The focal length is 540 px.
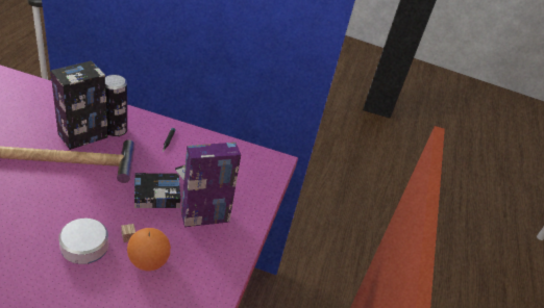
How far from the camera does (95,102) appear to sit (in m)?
1.108

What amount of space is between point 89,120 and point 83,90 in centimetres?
7.8

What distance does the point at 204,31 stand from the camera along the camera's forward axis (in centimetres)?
145.3

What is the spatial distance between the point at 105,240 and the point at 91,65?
39.2 centimetres

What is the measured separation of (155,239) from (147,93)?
818mm

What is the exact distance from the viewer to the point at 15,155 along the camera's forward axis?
3.509 feet

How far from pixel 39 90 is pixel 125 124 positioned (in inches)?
10.76

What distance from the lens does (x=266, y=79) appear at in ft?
4.882

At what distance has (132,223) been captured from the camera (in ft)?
3.310

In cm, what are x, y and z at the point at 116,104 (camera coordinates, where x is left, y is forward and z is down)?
(33.2, 113.6, -10.6)

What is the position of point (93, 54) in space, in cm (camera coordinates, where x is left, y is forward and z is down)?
(53.6, 159.8, -29.9)

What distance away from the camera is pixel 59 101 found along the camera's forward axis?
1.081 m

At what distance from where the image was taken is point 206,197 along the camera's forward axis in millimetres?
988

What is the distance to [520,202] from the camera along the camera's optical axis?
2516 millimetres

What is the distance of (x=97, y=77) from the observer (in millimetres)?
1076

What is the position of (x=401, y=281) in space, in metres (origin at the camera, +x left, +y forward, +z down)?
(-0.216, 0.918, 0.214)
